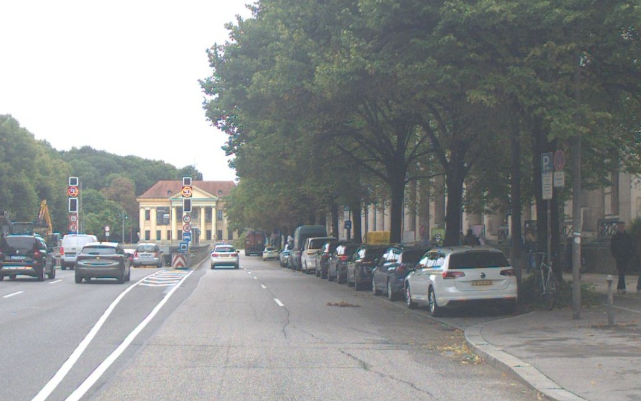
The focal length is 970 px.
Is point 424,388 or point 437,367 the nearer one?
point 424,388

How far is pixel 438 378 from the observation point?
11199 millimetres

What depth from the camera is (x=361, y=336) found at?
16284mm

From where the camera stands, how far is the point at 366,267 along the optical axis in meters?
32.5

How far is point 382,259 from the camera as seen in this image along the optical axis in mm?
29733

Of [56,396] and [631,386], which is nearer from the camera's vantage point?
[56,396]

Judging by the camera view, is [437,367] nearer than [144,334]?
Yes

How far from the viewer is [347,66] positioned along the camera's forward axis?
18099 millimetres

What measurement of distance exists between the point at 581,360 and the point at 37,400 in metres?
6.48

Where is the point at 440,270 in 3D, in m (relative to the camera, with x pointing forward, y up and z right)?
(21.30, -1.46, 2.59)

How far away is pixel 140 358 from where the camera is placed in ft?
41.3

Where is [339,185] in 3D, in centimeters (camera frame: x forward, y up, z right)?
(5202, 75, 100)

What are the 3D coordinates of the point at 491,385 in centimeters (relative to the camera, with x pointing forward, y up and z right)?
(1059, -191, 185)

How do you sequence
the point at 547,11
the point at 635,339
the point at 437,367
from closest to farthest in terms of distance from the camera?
the point at 437,367, the point at 635,339, the point at 547,11

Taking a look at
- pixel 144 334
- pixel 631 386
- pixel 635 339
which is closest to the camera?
pixel 631 386

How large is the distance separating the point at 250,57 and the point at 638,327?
33.1 ft

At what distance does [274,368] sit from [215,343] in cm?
289

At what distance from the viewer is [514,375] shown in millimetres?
11393

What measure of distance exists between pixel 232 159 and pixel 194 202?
27250mm

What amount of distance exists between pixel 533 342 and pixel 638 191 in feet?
84.0

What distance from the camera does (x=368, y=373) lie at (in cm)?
1155

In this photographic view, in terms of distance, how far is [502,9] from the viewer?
16.9 meters

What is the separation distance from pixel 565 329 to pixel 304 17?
783 cm
